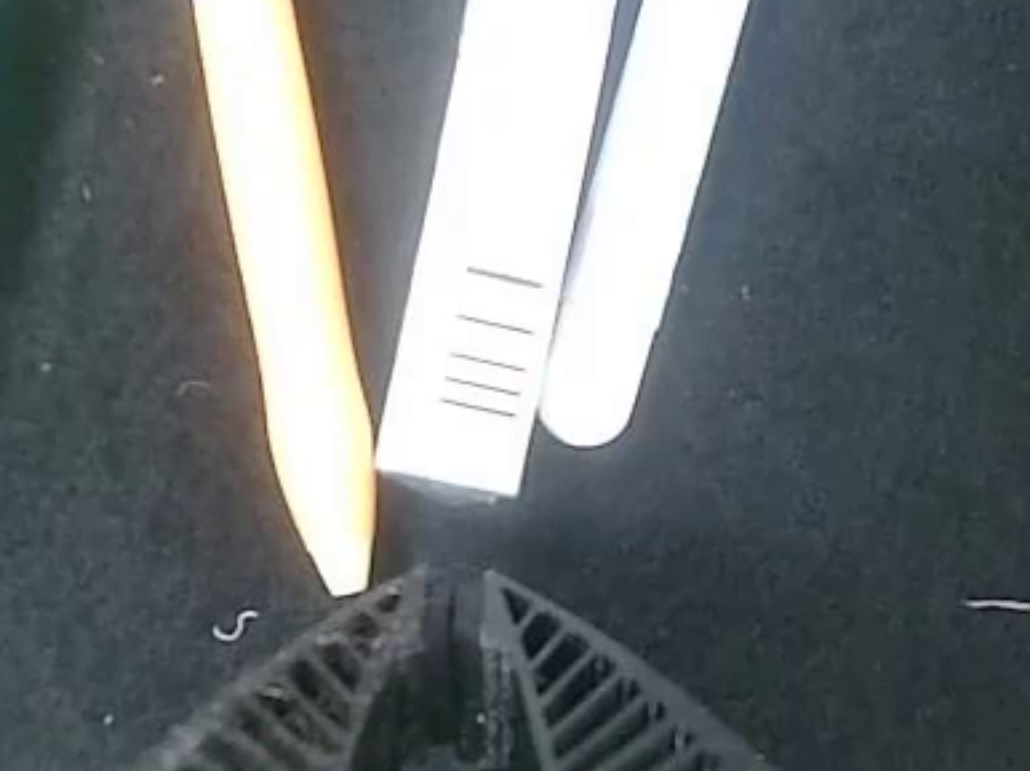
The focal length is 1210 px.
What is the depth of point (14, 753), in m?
0.134
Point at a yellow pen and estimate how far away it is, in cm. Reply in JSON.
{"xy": [276, 201], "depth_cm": 13.4}
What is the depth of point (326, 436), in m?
0.133
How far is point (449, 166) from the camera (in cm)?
12.8
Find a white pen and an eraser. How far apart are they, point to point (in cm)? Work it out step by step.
White pen: pixel (660, 121), depth ≈ 14.0 cm
Eraser: pixel (494, 201), depth ≈ 12.8 cm
Gap in the image plane ≈ 2.2 cm
Depth gap = 14.0 − 12.8 = 1.2 cm
Straight-line distance = √(gap in the image plane² + depth gap²) = √(2.2² + 1.2²) = 2.5 cm
